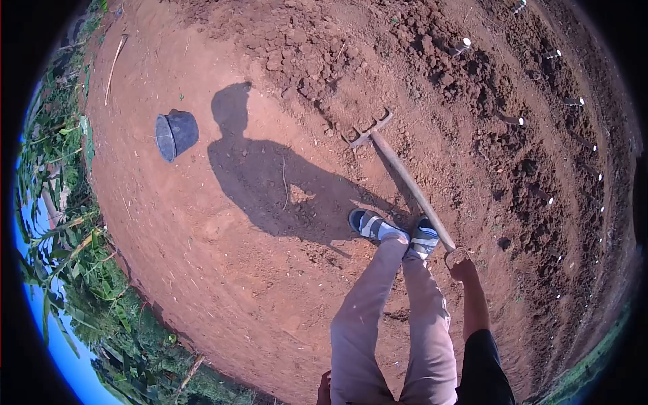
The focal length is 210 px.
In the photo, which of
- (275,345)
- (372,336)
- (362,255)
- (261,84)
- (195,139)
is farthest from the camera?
(275,345)

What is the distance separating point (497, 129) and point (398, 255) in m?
0.613

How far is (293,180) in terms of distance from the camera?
0.832 metres

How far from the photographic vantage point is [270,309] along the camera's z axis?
1.331m

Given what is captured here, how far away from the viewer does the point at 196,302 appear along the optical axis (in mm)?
2085

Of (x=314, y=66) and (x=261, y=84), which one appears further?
(x=261, y=84)

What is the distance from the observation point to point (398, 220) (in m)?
0.811

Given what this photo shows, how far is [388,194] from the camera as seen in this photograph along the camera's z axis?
2.524 ft

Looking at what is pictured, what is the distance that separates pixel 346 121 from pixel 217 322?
2.770m

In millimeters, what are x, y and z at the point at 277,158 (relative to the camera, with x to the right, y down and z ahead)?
(-222, -185, 817)

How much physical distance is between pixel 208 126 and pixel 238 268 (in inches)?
37.14

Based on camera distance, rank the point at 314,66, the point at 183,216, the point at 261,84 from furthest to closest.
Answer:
1. the point at 183,216
2. the point at 261,84
3. the point at 314,66

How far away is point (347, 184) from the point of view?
2.701ft

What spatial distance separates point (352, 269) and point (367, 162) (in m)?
0.506

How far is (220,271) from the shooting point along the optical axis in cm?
135.8

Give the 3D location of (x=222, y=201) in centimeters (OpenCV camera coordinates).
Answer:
(-71.9, -1.5, 122.4)

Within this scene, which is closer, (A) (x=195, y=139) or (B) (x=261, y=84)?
(B) (x=261, y=84)

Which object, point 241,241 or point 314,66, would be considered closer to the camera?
point 314,66

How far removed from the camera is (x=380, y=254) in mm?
680

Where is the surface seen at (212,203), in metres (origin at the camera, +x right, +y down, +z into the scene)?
(-0.794, -0.005, 1.218)

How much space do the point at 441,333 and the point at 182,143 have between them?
1.424m

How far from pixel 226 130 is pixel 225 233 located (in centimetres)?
74.4

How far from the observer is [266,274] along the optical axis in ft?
4.309
